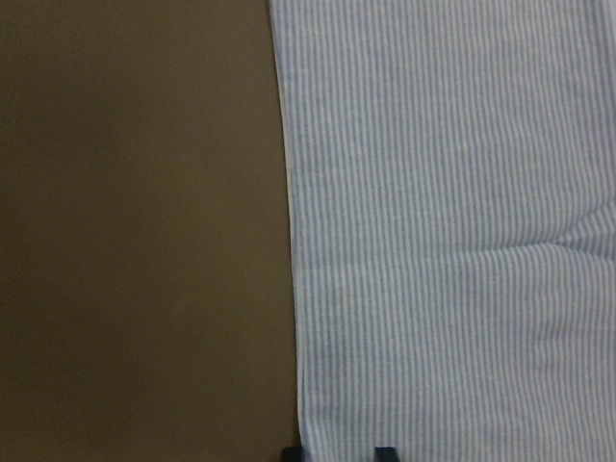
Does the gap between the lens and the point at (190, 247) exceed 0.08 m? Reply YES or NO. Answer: YES
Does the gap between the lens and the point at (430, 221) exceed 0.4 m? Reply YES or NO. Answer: NO
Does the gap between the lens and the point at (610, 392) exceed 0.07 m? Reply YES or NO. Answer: YES
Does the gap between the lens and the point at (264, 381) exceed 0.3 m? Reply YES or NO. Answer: NO
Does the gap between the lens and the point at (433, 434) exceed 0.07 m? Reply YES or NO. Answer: YES
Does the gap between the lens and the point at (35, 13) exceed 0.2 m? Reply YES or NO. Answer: NO
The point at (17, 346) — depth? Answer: approximately 0.145 m
